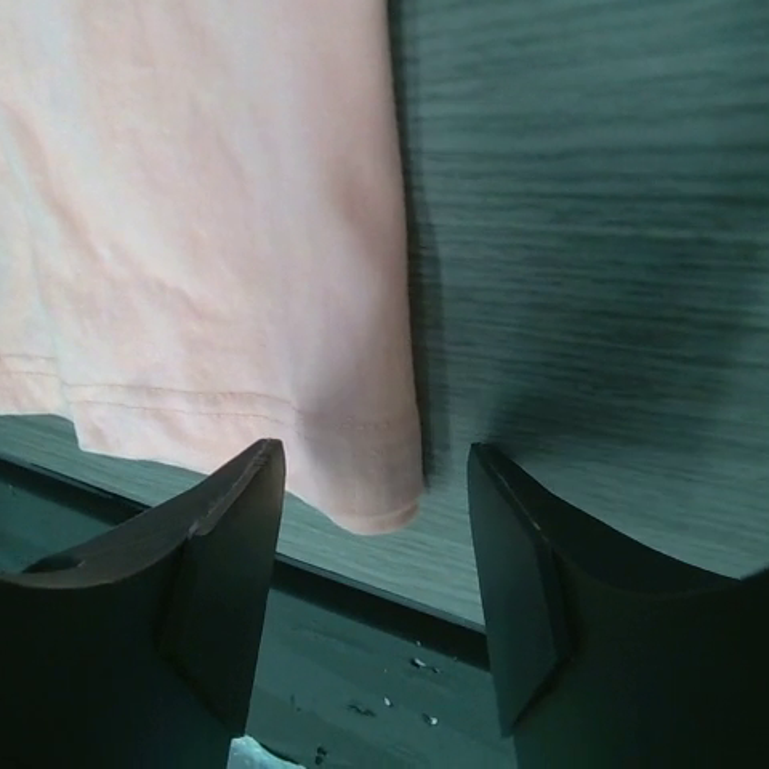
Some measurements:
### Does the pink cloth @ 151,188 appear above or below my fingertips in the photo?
above

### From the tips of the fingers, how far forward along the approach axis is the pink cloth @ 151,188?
2.6 in

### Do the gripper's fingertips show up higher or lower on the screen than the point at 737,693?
higher

